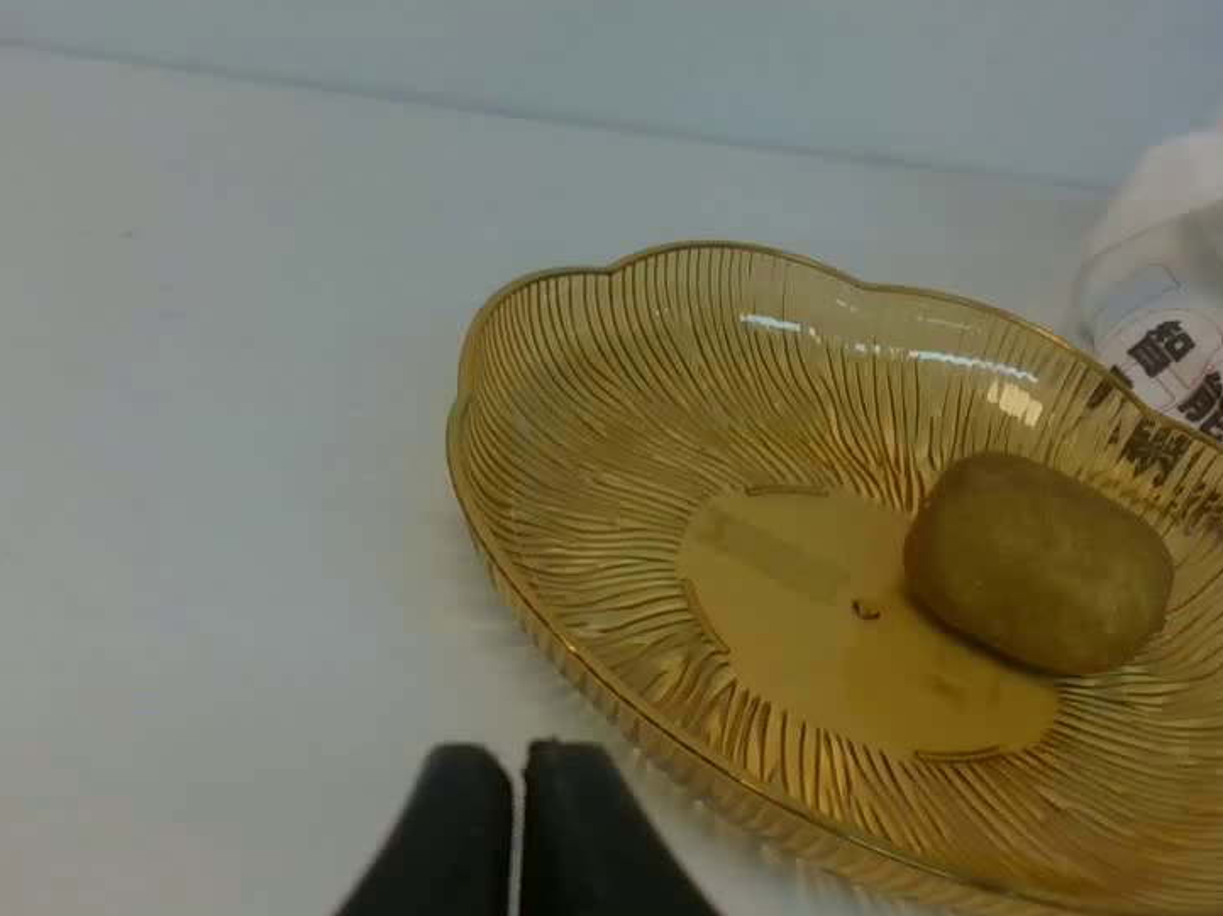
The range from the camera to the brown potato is 40 centimetres.
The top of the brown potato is 5 centimetres above the work surface.
